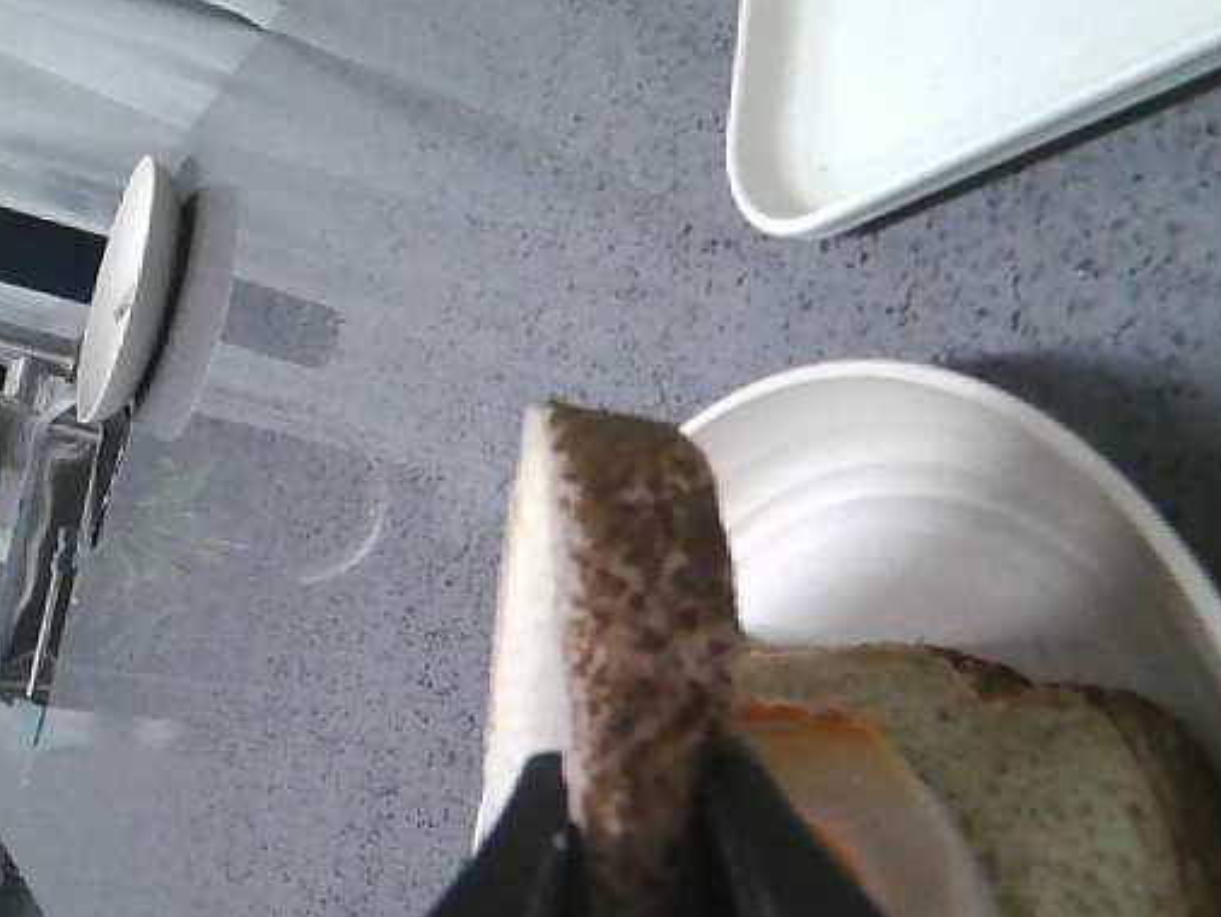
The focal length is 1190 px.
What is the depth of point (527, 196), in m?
0.373
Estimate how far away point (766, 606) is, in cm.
23.2
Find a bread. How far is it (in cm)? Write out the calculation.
Pixel: (1094, 814)
Edge pixels: (996, 895), (1184, 733)
Apparent size = √((1184 - 996)² + (895 - 733)²) = 248 px
Real size ≈ 3.1 cm
Depth = focal length × real size / apparent size = 1190 × 3.1 / 248 = 14.9 cm
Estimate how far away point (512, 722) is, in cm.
15.5
